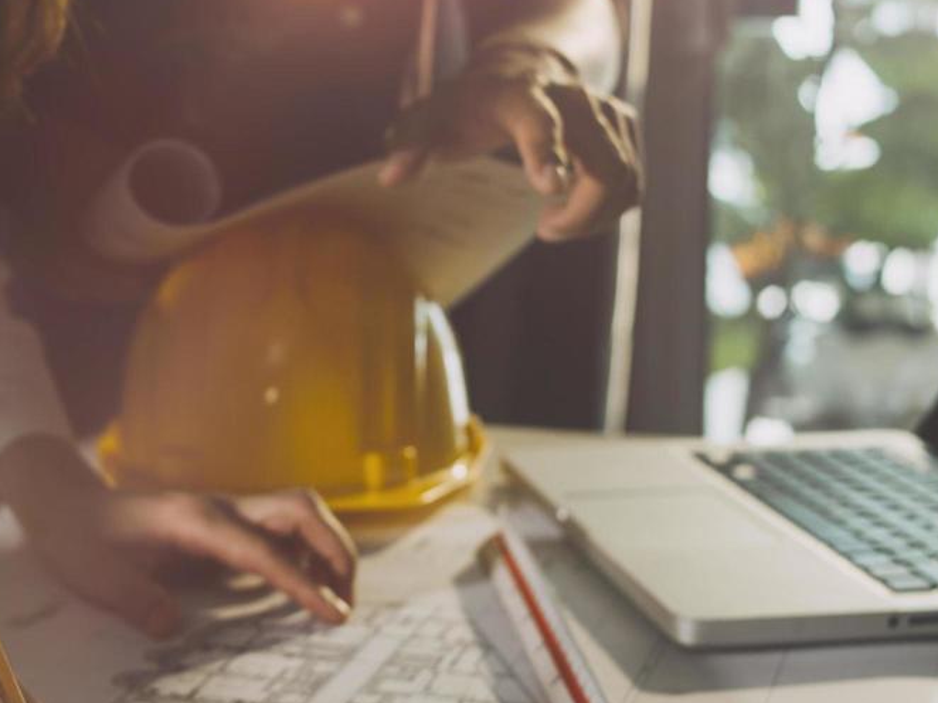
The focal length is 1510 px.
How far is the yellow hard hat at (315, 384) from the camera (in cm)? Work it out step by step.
Opposite edges: (101, 442), (484, 442)
Real size ≈ 22.7 cm
Apparent size = 484 − 101 = 383 px
Depth = focal length × real size ÷ apparent size = 1510 × 22.7 ÷ 383 = 89.5 cm
